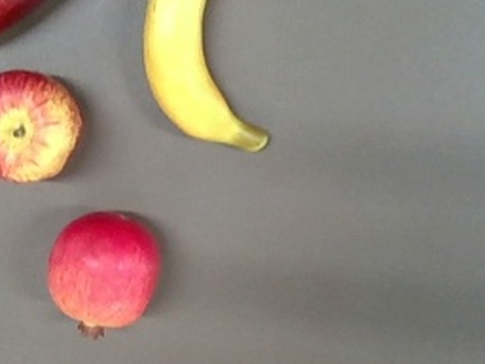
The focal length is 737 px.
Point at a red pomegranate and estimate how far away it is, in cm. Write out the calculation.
Position in the image: (106, 270)
Endpoints: (77, 324), (130, 218)
Size in the image = √((130 − 77)² + (324 − 218)²) = 119 px
Actual size ≈ 8.0 cm
Depth = focal length × actual size ÷ size in the image = 737 × 8.0 ÷ 119 = 49.5 cm
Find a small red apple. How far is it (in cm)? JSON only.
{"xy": [23, 125], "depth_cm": 46.0}
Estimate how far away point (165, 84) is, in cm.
47.5
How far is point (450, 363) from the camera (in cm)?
54.6
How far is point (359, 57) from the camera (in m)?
0.498
